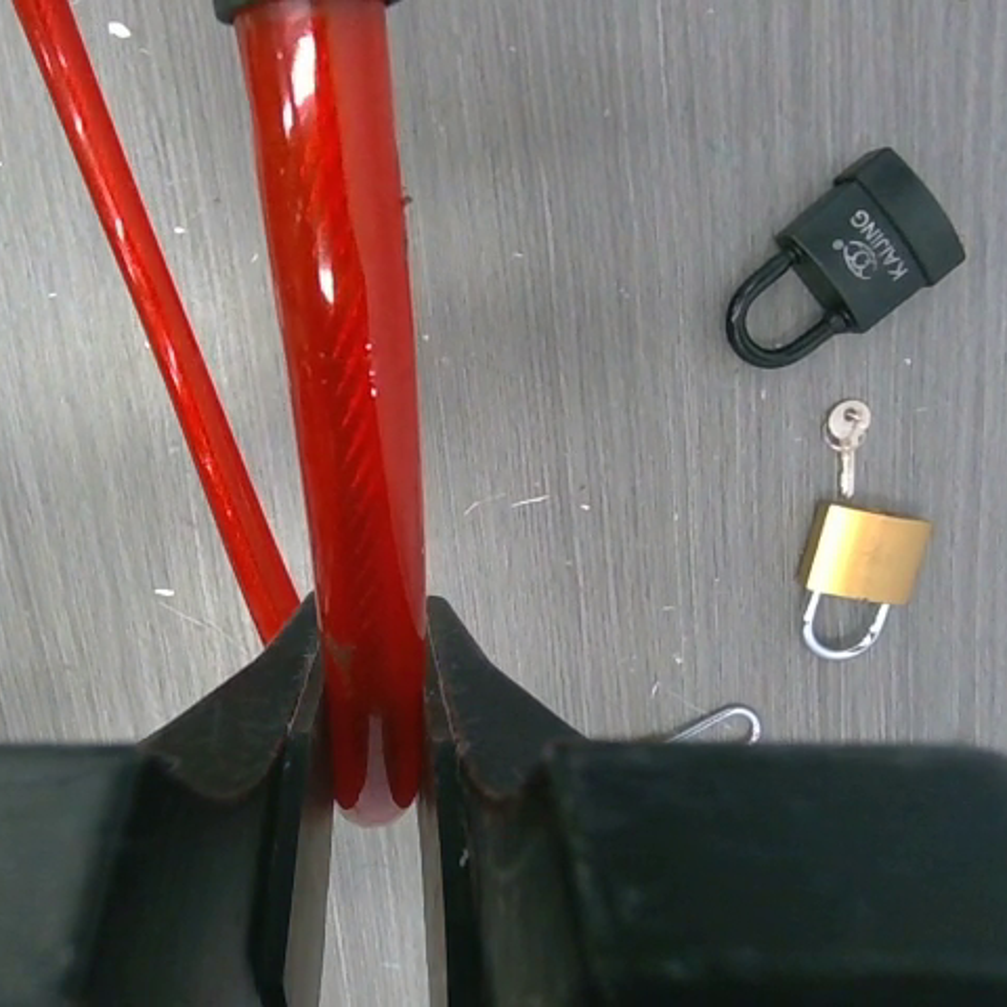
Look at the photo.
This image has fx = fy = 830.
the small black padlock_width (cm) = 5.2
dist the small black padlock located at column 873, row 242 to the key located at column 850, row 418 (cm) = 7.7
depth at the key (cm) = 36.0
